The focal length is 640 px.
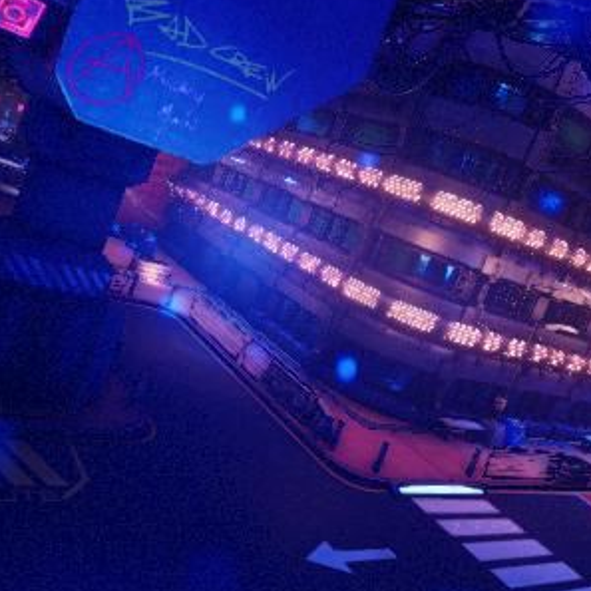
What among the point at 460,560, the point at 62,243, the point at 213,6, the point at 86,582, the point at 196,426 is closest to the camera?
the point at 86,582

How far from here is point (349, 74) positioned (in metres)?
15.8

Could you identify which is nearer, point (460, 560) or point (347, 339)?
point (460, 560)

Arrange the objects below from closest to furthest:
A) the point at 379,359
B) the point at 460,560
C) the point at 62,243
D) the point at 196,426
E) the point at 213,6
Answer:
the point at 213,6, the point at 62,243, the point at 460,560, the point at 196,426, the point at 379,359

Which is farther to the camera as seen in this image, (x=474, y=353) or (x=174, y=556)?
(x=474, y=353)

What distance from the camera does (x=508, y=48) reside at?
24396 mm

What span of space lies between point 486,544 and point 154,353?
12.8m

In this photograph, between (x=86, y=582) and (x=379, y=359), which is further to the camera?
(x=379, y=359)

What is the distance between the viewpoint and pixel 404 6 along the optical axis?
19.2m

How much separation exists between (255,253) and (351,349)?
8915 millimetres

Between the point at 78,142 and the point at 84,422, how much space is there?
7.21 m

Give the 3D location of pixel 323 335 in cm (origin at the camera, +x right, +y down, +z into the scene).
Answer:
(118, 157, 2827)

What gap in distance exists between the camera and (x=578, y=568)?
20.8 m

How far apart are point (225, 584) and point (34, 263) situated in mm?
8884

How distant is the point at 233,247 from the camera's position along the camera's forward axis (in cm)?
3570

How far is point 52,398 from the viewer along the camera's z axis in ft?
56.6

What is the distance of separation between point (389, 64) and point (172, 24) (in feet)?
61.3

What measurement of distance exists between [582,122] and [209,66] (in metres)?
20.1

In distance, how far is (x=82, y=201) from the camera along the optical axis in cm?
1656

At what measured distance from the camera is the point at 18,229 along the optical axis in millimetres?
16398

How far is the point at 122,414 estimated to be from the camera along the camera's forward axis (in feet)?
59.4

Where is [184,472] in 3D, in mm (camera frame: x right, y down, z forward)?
(-2879, 4414, 16890)

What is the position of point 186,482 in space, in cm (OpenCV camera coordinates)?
(-276, 455, 1648)
